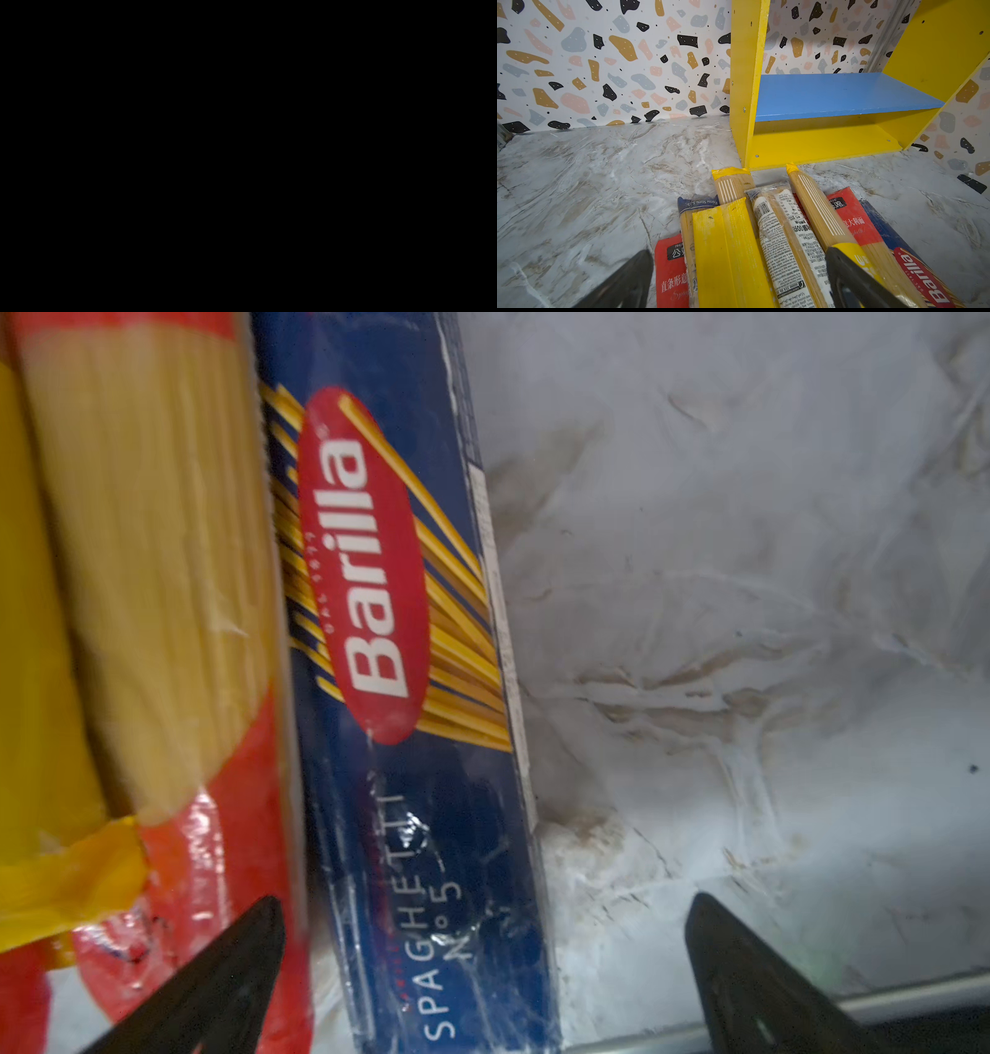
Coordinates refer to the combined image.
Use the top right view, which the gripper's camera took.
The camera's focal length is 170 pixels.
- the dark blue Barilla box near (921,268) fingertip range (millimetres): 338
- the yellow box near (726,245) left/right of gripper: left
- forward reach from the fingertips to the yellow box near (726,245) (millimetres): 98
